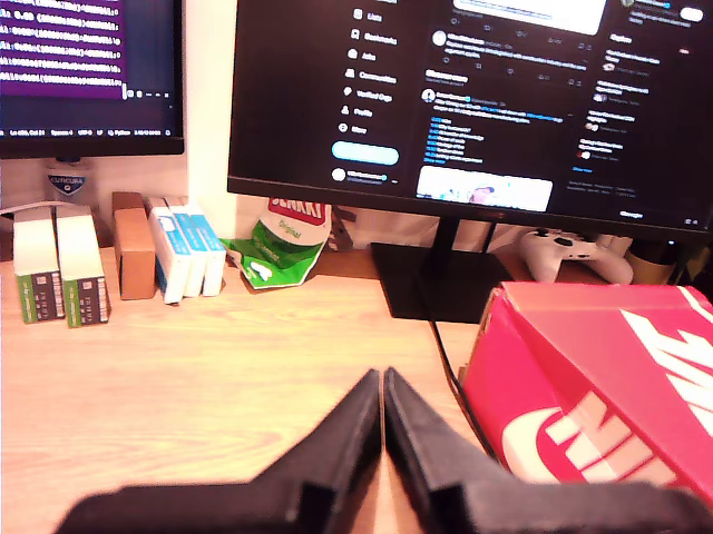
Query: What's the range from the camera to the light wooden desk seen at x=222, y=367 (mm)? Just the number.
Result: 418
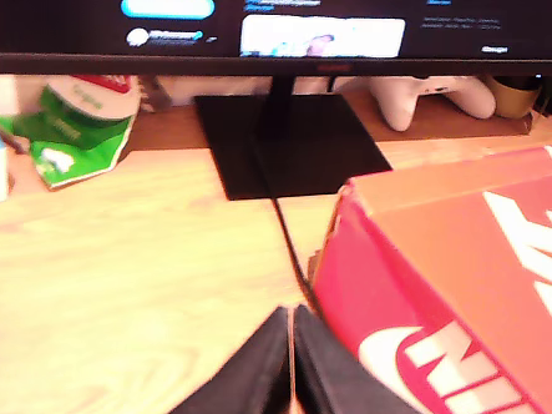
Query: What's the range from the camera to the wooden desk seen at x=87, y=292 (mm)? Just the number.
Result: 454
